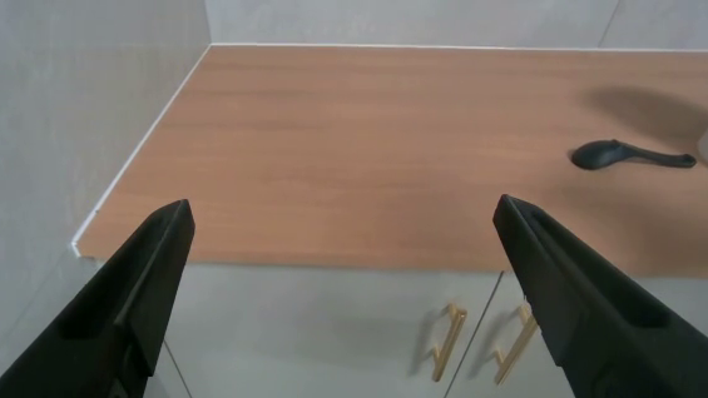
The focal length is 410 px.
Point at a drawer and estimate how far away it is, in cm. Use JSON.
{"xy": [301, 342], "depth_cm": 51.5}
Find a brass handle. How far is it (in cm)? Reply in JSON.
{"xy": [458, 313], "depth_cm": 45.0}
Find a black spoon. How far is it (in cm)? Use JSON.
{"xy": [599, 154], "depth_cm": 49.3}
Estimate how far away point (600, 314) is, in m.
0.084
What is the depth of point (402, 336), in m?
0.502
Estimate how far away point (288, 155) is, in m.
0.518
